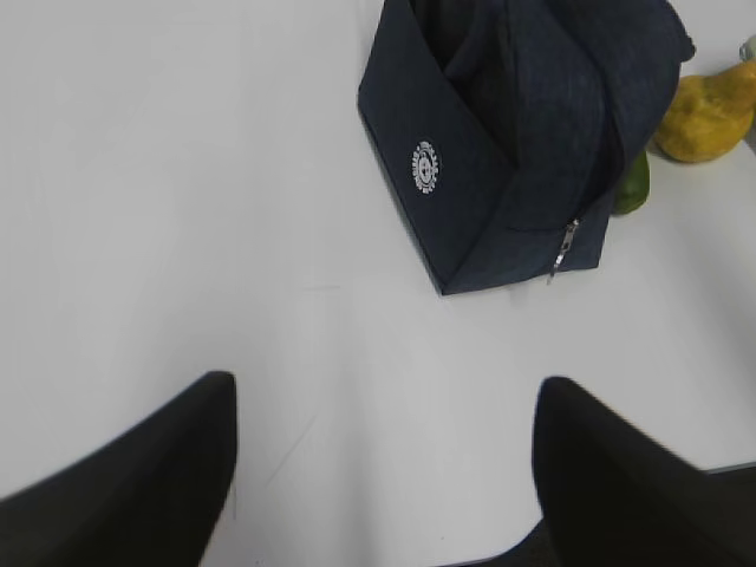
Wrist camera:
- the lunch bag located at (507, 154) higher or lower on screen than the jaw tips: higher
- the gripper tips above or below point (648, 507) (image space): above
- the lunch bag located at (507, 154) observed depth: 8 inches
